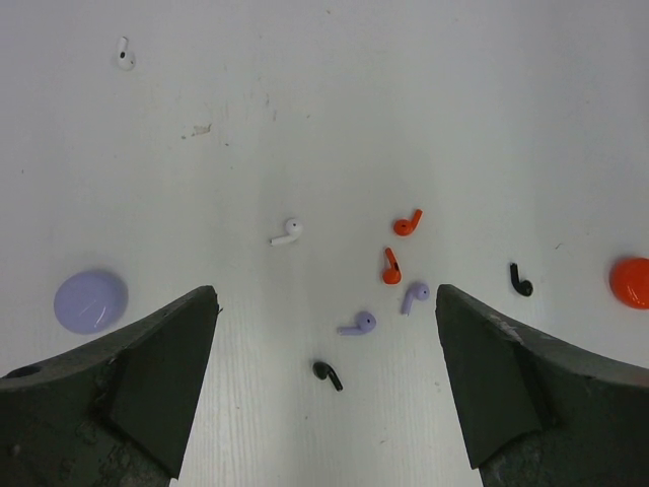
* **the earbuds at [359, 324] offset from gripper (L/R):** right by 2.8 cm
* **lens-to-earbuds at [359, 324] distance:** 34.1 cm
